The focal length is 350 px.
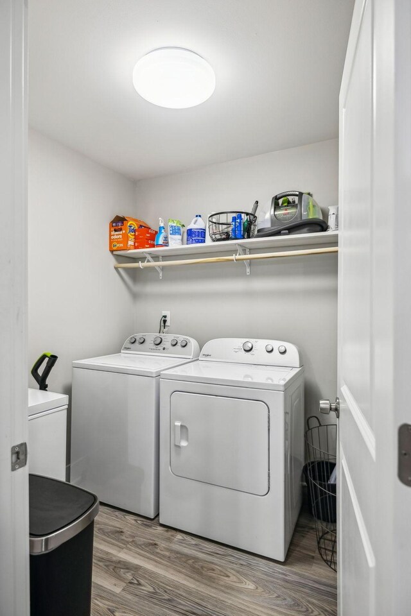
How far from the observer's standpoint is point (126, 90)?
1.83 metres

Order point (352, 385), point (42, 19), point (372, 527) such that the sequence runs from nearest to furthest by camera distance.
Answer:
point (372, 527), point (352, 385), point (42, 19)

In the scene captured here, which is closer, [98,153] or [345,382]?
[345,382]

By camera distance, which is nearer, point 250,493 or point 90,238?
point 250,493

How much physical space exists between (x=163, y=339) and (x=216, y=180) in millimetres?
1291

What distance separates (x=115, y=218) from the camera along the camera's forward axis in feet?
9.18

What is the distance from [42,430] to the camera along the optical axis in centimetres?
161

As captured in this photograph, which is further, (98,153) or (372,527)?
(98,153)

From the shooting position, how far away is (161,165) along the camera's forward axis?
277 centimetres

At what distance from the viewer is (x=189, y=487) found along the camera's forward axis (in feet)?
6.35

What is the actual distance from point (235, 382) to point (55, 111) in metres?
1.83

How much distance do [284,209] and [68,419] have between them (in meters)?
2.08

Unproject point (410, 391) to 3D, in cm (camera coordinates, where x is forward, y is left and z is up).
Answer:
(47, -27, -11)

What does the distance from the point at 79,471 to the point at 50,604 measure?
143 cm

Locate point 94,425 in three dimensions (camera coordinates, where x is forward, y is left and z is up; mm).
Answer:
(2260, 708, -753)

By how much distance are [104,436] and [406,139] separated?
7.26 feet

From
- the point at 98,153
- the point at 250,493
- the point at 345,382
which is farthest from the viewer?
the point at 98,153

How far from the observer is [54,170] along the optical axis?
2.34 metres

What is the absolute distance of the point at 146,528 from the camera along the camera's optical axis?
2.01 meters

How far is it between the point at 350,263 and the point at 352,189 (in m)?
0.20

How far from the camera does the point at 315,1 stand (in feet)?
4.29

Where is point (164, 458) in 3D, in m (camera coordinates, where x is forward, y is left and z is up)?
(2.02, 0.24, -0.86)

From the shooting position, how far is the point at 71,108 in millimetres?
2000
